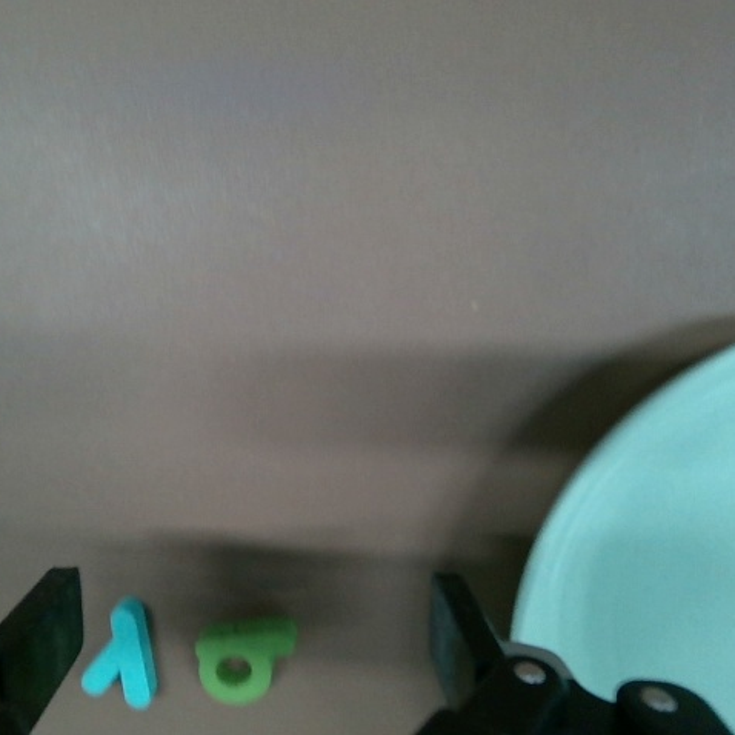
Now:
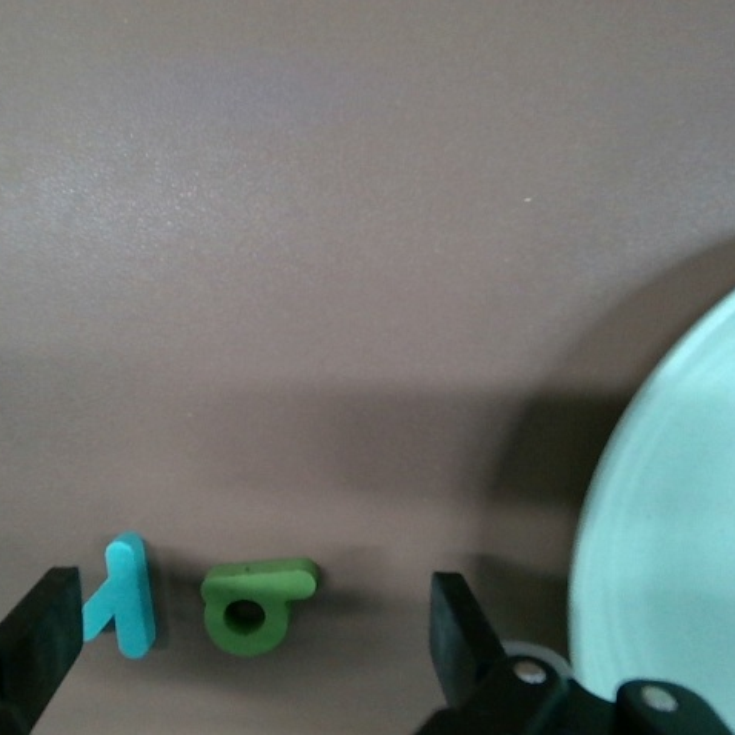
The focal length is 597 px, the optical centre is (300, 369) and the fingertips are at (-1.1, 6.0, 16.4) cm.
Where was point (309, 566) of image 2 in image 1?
[291, 623]
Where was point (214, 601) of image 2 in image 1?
[207, 658]
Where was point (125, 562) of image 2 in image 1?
[128, 627]
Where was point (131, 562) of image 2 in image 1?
[133, 627]
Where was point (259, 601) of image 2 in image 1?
[246, 657]
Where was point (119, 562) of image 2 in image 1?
[122, 627]
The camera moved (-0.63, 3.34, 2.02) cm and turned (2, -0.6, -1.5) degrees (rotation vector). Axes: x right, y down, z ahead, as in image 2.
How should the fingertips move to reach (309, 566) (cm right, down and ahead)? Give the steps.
Match in image 1: (291, 623)
Lens distortion: small
Corrected for the turn = (291, 623) rotated by (-2, 0.6, 1.5) degrees = (290, 648)
Shift in y = 648 − 566 = 82 px
Pixels from centre = 648 − 369 = 279 px
Depth = (focal length × move down − pixels from centre × move ahead) ÷ shift = (597 × 3.34 − 279 × 2.02) ÷ 82 = (1993.98 − 563.58) ÷ 82 = 1430.4 ÷ 82 = 17.4 cm
Right of the camera = (x − centre x) × depth ÷ focal length = (309 − 300) × 17.4 ÷ 597 = 0.3 cm
Down from the camera = (y − centre y) × depth ÷ focal length = (566 − 369) × 17.4 ÷ 597 = 5.7 cm
From the fingertips = (right, down, depth) − fingertips = (0.3, 5.7, 17.4) − (-1.1, 6.0, 16.4) = (1.4, -0.3, 1.0) cm
Between the fingers? maybe
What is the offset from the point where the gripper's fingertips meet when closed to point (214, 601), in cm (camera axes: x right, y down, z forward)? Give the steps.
Match in image 1: (207, 658)
Lens distortion: small
Corrected for the turn = (207, 658) rotated by (-2, 0.6, 1.5) degrees = (204, 681)
Shift in y = 681 − 601 = 80 px
Pixels from centre = 681 − 369 = 312 px
Depth = (focal length × move down − pixels from centre × move ahead) ÷ shift = (597 × 3.34 − 312 × 2.02) ÷ 80 = (1993.98 − 630.24) ÷ 80 = 1363.74 ÷ 80 = 17.0 cm
Right of the camera = (x − centre x) × depth ÷ focal length = (214 − 300) × 17.0 ÷ 597 = -2.4 cm
Down from the camera = (y − centre y) × depth ÷ focal length = (601 − 369) × 17.0 ÷ 597 = 6.6 cm
From the fingertips = (right, down, depth) − fingertips = (-2.4, 6.6, 17.0) − (-1.1, 6.0, 16.4) = (-1.3, 0.6, 0.6) cm
Between the fingers? maybe
